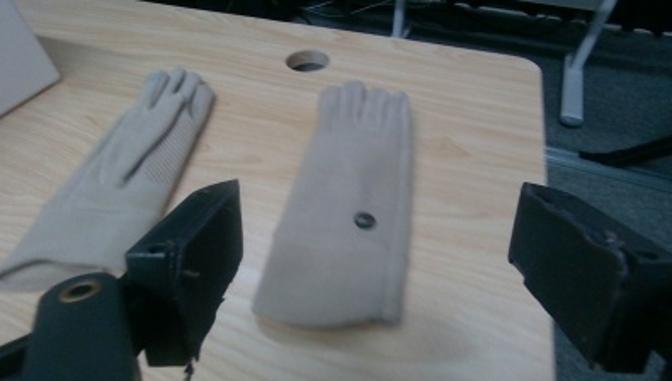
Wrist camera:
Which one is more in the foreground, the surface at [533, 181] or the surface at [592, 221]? The surface at [592, 221].
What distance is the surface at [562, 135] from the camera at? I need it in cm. 125.6cm.
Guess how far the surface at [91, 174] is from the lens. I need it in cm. 29.8cm.
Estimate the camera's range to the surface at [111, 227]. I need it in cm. 26.5cm.
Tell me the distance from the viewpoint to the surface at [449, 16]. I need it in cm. 185.7cm.
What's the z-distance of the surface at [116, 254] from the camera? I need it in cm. 24.9cm.
